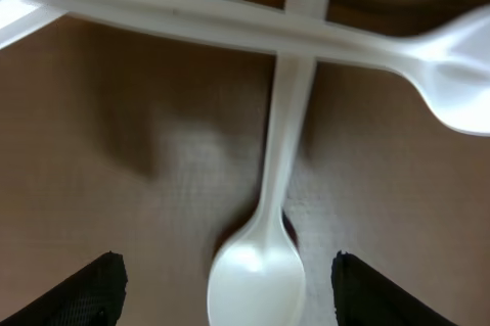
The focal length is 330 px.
Query: How much space is there between your fingertips and the handle at x=13, y=16?
Result: 9.6 cm.
